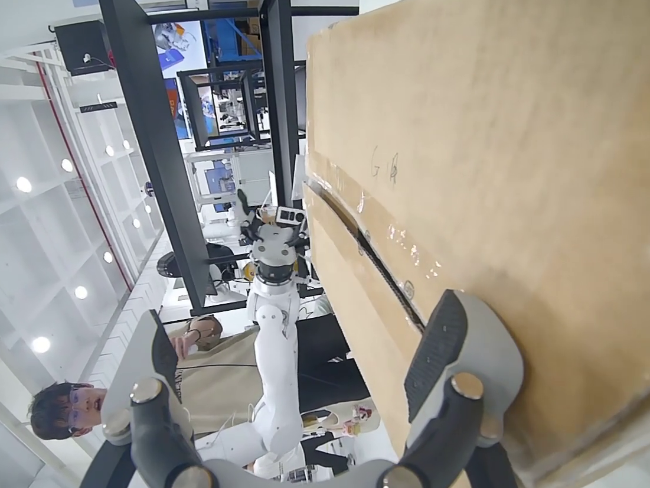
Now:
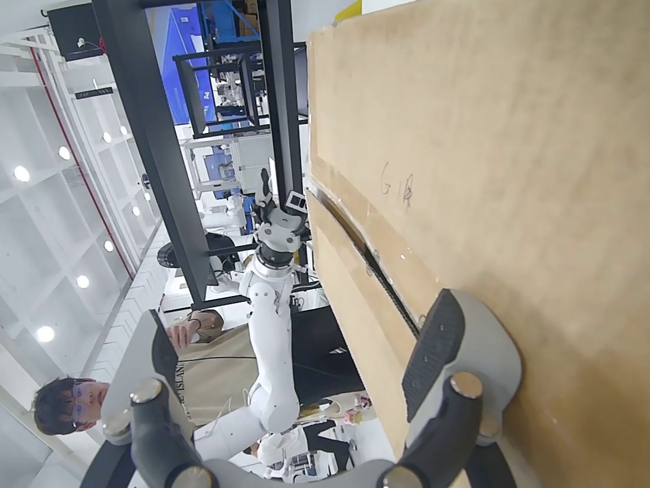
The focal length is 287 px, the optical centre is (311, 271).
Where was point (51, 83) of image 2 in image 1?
[55, 97]
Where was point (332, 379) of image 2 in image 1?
[330, 387]
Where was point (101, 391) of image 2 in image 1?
[99, 397]
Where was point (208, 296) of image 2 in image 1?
[207, 303]
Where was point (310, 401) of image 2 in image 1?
[308, 411]
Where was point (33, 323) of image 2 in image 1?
[30, 333]
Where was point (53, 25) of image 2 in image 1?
[60, 41]
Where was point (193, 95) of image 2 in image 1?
[196, 109]
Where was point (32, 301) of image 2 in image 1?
[29, 311]
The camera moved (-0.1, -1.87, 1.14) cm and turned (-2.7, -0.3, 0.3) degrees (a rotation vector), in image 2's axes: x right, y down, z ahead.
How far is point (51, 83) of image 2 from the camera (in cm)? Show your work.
In image 1: (55, 97)
Lens distortion: too large to triangulate
Depth by eye ≈ 384.2 cm
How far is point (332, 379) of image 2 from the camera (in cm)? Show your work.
In image 1: (330, 387)
Lens distortion: small
Corrected for the turn = (330, 387) rotated by (2.7, 0.3, -0.3) degrees = (332, 371)
Shift in y = 371 − 379 = -8 px, too small to triangulate
Depth by eye ≈ 93.0 cm
